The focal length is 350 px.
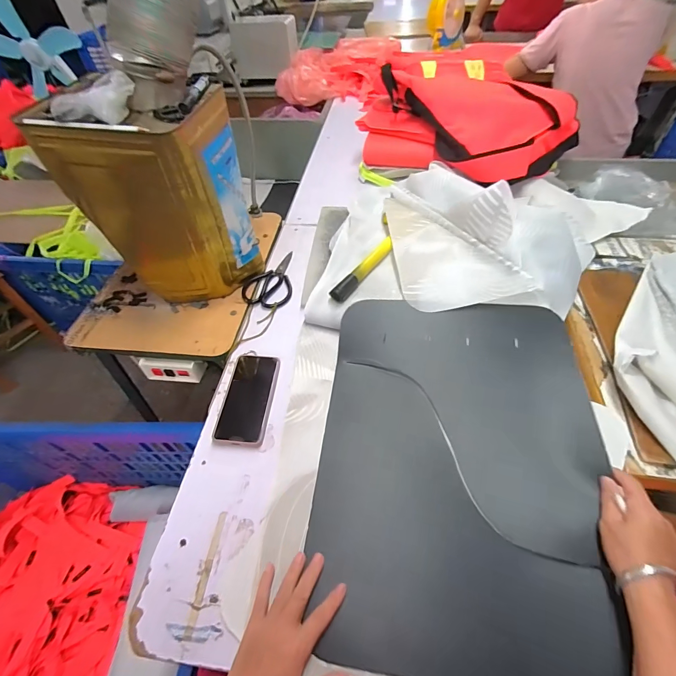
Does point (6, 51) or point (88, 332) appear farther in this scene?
point (6, 51)

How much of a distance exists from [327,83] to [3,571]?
6.321ft

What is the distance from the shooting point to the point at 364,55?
1738 millimetres

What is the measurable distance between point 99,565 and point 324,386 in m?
0.902

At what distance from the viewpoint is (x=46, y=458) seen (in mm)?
968

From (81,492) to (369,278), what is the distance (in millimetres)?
1101

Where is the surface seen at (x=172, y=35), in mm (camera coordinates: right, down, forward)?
(-230, -419, 484)

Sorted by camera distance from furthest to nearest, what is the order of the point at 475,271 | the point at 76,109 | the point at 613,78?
the point at 613,78, the point at 475,271, the point at 76,109

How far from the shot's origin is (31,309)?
1.370 metres

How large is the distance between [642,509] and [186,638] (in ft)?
1.732

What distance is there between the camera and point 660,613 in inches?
12.95

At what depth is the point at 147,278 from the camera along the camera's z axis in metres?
0.689

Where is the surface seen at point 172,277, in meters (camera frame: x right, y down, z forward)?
(-0.331, -0.122, 0.699)

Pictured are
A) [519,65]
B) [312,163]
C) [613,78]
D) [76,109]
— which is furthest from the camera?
[519,65]

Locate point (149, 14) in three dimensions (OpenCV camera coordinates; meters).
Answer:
(-0.250, -0.431, 0.464)

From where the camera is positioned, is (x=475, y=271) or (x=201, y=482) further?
(x=475, y=271)

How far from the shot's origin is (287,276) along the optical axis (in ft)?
2.498

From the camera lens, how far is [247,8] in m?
1.711

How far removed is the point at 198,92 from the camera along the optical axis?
1.825 ft

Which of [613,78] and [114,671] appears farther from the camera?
[613,78]

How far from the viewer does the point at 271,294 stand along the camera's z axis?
2.399 ft

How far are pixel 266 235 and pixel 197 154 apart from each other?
1.099 feet

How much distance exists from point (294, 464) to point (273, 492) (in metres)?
0.046
